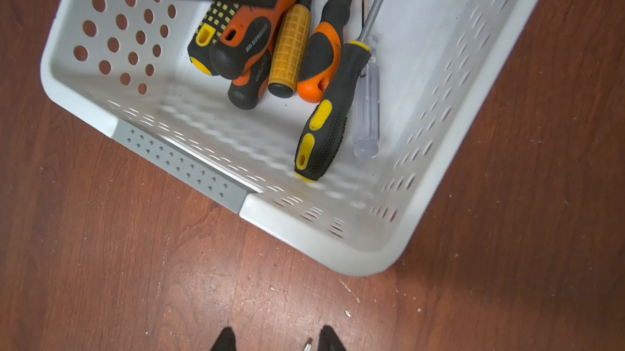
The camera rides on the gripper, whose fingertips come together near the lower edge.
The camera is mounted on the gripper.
Measured against the screwdriver at (324, 48) and the white perforated bin at (448, 30), the gripper tips sit closer to the screwdriver.
